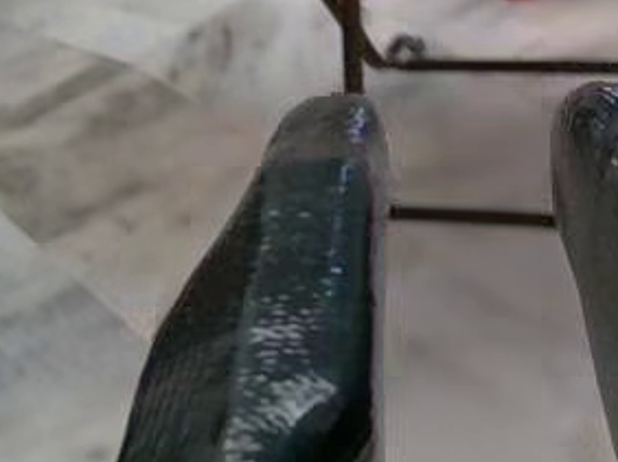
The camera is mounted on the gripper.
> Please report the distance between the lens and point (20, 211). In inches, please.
49.2 in
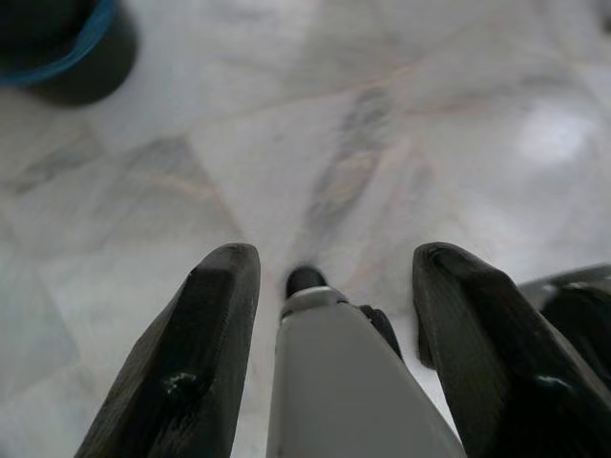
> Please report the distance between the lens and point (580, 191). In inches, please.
25.5 in
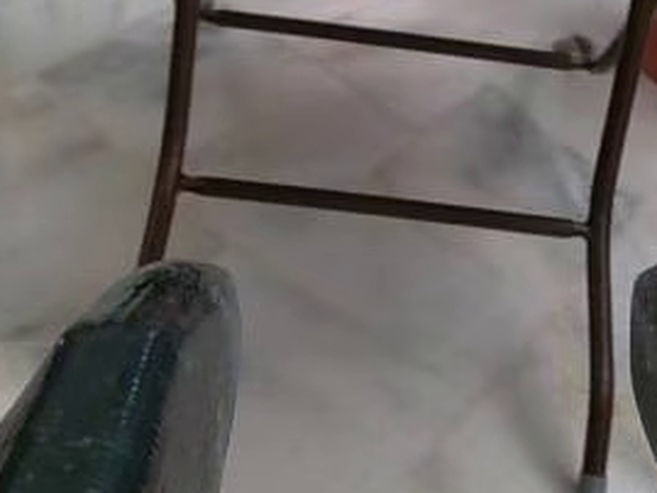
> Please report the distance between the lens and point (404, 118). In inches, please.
42.8 in
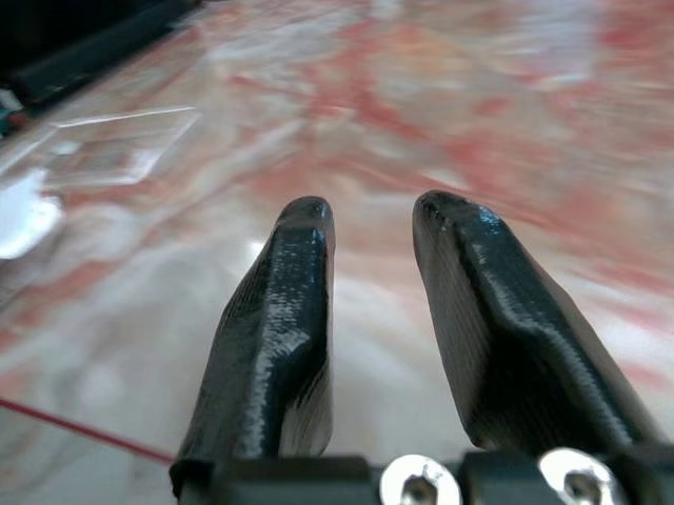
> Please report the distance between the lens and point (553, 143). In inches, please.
9.6 in
